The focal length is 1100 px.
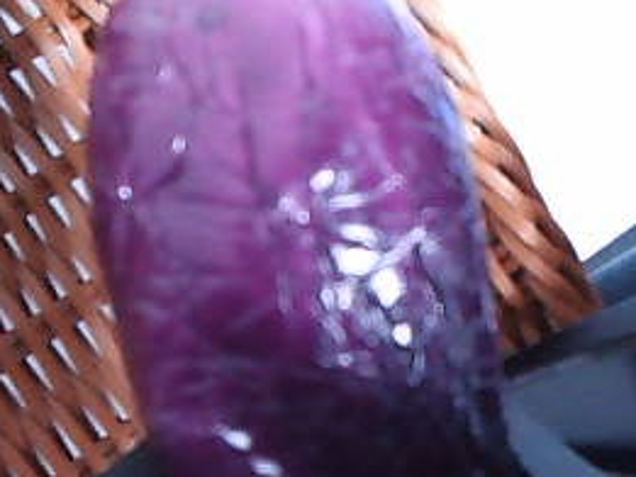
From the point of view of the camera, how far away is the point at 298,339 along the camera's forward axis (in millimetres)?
83

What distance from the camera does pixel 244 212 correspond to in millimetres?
82

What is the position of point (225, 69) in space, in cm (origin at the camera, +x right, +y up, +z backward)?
(-0.7, 1.3, -8.3)

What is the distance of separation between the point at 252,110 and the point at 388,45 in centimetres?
1.3

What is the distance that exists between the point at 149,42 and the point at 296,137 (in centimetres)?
1.4

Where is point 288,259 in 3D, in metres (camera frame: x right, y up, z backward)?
(-0.002, -0.002, -0.082)

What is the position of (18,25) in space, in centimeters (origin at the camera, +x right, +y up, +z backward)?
(-6.5, 4.7, -24.3)

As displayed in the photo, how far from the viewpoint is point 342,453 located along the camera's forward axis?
8.7 centimetres

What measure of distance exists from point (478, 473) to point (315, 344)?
2.0 cm

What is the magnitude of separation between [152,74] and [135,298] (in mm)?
17

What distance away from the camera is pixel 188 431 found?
8.8 centimetres

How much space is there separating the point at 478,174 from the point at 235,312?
0.111m

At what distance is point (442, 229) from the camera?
0.085m

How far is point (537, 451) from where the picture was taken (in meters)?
0.101

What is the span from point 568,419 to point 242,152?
0.111 m

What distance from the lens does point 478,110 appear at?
190 millimetres

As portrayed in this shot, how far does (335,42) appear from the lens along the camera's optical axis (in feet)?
0.276

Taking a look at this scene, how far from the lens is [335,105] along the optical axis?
0.082 m
